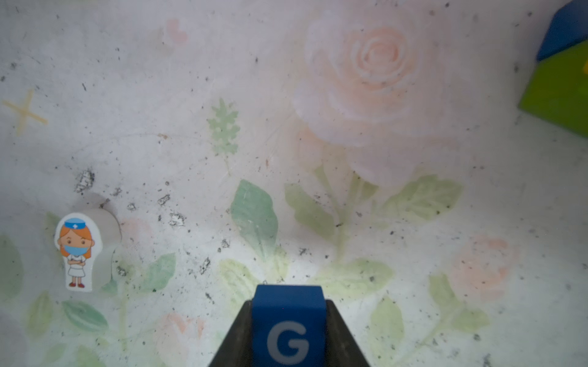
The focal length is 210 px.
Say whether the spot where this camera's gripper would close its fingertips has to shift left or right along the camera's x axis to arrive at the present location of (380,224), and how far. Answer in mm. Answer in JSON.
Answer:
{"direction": "right", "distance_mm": 64}

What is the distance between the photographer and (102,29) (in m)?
0.137

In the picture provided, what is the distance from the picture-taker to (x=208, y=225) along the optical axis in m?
0.146

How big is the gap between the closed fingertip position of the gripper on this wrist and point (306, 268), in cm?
5.4

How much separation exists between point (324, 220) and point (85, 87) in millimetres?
184

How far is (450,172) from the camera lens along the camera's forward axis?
0.453ft

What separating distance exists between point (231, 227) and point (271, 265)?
1.49 inches

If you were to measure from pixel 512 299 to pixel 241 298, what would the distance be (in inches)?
7.54

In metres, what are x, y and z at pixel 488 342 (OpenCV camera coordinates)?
(0.144, 0.100, 0.147)

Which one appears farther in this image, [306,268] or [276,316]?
[306,268]

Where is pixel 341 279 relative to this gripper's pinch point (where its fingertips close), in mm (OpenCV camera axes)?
(38, 6, 52)

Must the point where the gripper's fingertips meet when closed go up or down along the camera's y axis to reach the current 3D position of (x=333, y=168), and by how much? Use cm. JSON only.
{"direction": "up", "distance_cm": 6.7}

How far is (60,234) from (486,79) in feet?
0.954

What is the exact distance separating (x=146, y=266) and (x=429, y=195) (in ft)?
0.673

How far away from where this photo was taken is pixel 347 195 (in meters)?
0.141

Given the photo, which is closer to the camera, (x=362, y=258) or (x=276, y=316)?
(x=276, y=316)

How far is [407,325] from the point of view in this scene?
0.148m

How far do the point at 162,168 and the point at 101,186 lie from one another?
46 mm

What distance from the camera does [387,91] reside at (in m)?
0.135

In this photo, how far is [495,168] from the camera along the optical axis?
13.7 centimetres

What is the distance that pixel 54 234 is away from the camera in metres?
0.150

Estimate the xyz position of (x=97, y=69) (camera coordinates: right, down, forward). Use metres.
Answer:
(-0.128, -0.079, 0.139)

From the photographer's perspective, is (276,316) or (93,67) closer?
(276,316)

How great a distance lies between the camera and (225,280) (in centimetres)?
14.9

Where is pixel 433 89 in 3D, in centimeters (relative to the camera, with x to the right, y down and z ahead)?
(9.4, -6.4, 13.4)
